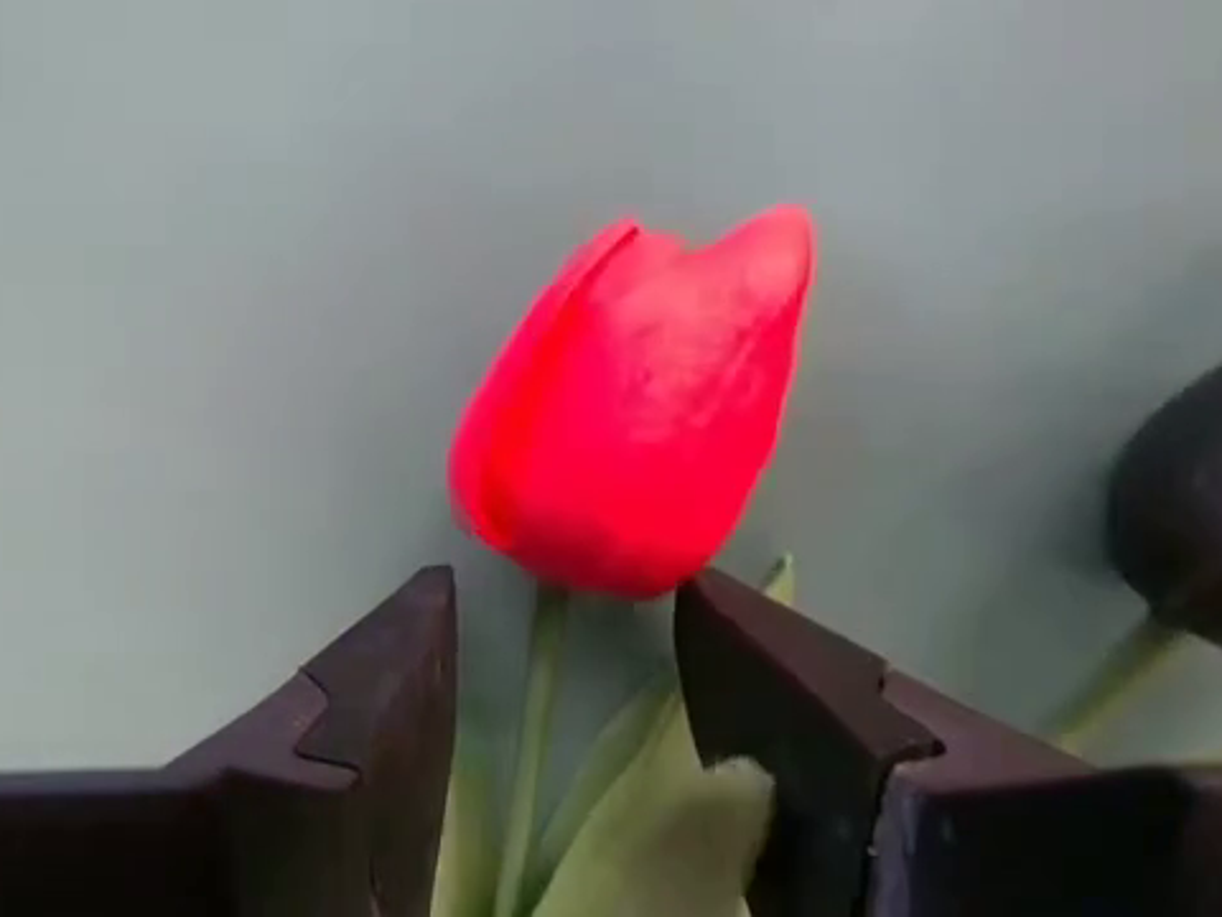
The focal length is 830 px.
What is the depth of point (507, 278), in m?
0.11
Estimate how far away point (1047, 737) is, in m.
0.11
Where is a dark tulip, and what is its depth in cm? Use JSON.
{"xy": [1207, 487], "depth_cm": 9.1}
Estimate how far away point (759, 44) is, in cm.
10.2
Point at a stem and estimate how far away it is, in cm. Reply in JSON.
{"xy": [533, 773], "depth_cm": 12.5}
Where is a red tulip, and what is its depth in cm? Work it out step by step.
Pixel: (619, 431)
Opposite edges: (545, 579), (711, 246)
Apparent size = sqrt((711 - 545)^2 + (579 - 246)^2) = 372 px
Real size: about 4.4 cm
Distance = focal length * real size / apparent size = 830 * 4.4 / 372 = 9.8 cm
